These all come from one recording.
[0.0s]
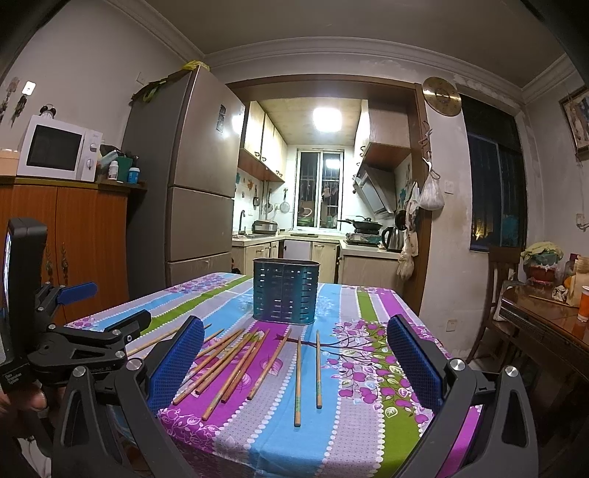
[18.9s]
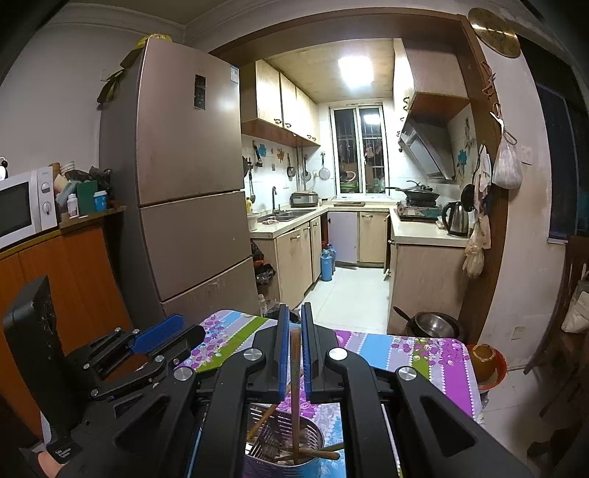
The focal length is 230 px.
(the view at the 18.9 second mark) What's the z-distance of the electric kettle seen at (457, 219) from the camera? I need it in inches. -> The camera is 45.6 inches from the electric kettle seen at (457, 219).
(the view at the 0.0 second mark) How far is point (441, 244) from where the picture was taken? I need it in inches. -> Roughly 51.4 inches from the viewpoint.
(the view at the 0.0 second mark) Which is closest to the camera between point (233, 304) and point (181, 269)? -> It looks like point (233, 304) is nearer.
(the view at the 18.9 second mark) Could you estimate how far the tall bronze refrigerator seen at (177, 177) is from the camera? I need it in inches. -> It's roughly 28.7 inches from the lens.
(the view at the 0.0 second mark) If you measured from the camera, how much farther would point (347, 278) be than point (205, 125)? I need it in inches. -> Around 28.7 inches deeper.
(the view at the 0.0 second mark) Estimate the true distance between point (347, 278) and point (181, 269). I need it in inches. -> 48.1 inches or so.
